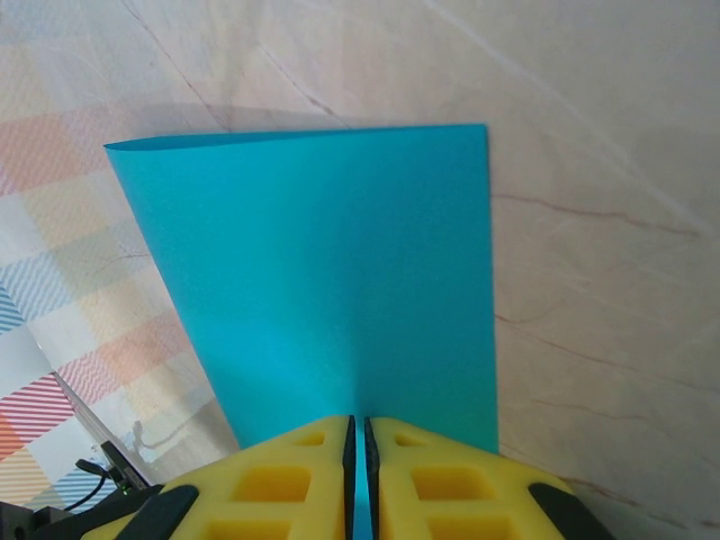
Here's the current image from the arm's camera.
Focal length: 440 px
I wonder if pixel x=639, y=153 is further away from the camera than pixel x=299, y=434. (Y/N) N.
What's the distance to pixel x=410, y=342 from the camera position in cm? 7.1 centimeters.
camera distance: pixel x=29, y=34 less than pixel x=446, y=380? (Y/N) N.
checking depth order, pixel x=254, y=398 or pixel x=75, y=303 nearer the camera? Pixel x=254, y=398.
